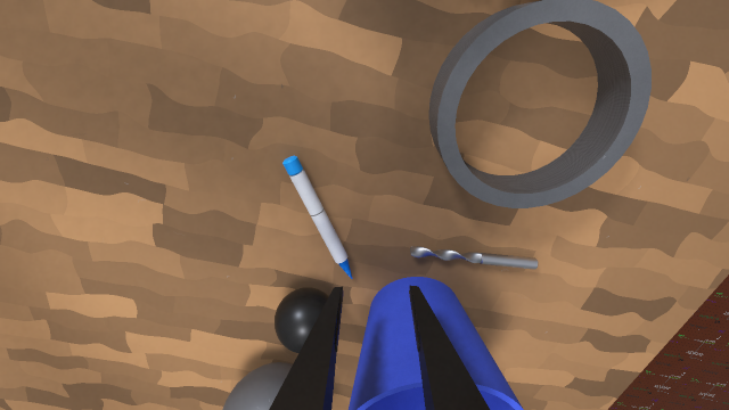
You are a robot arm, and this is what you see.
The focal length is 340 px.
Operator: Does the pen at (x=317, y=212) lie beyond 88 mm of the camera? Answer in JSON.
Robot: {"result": true}
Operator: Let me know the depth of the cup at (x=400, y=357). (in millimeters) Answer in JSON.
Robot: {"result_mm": 161}
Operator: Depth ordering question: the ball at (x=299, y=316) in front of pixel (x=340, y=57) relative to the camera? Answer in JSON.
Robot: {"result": false}
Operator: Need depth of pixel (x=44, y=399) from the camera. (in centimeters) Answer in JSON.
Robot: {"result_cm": 28.8}
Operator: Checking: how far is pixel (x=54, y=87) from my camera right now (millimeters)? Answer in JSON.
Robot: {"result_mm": 172}
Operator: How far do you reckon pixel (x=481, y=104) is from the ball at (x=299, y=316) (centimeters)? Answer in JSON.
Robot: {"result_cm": 15.4}
